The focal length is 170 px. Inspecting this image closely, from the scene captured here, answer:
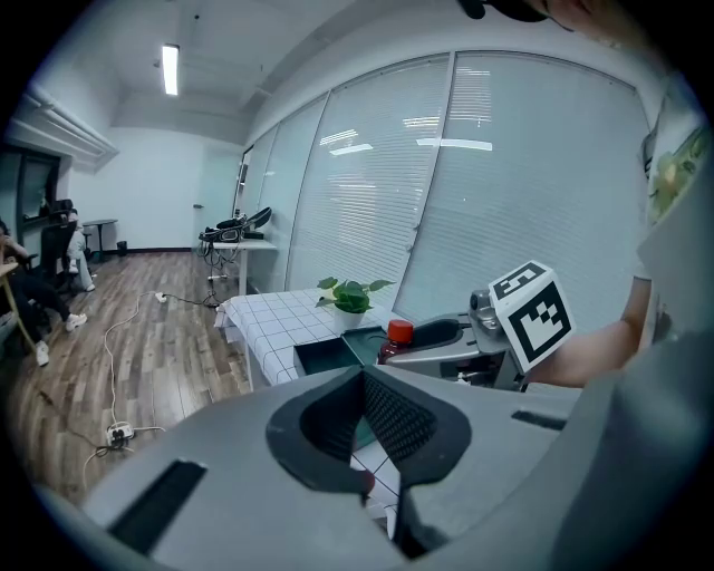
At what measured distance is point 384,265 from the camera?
87.4 cm

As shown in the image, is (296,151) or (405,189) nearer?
(405,189)

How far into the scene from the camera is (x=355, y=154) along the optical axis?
0.93m

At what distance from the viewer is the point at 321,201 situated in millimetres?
1157

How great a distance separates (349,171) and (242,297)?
0.96 metres

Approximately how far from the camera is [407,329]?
187mm

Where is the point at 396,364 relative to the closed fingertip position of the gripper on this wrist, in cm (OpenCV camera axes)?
(3.1, 3.0, 5.5)

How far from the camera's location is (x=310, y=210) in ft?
4.08

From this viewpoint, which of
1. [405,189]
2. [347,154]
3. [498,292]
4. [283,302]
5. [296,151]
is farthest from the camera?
[296,151]

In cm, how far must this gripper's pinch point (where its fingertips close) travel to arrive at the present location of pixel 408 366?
7.1

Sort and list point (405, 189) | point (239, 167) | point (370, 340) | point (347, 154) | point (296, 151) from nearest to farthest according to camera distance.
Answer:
point (370, 340) → point (405, 189) → point (347, 154) → point (296, 151) → point (239, 167)

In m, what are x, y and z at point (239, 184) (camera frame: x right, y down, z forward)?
(-2.620, -2.191, 2.909)

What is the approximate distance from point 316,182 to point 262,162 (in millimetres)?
1629

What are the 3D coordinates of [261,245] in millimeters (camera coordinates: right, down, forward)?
(-1000, -397, 1566)

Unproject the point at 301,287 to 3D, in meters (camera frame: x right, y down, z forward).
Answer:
(-0.490, 0.023, 1.393)

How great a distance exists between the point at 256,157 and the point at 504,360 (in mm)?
3506

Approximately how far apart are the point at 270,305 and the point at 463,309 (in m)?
0.78

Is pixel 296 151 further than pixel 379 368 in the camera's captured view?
Yes

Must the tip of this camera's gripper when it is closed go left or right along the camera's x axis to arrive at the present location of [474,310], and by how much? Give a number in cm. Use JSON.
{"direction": "right", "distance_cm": 12.4}

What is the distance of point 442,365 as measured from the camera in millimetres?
140

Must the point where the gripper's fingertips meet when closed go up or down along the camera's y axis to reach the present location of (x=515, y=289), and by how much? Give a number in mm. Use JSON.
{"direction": "up", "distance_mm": 49}

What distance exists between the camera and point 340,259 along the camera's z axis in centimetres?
107.3

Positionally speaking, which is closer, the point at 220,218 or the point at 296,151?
the point at 296,151

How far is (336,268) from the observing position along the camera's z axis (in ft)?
3.64

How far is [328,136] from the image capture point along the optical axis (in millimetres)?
1074

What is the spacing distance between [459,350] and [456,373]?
0.02 m

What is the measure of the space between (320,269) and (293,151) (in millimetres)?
1322
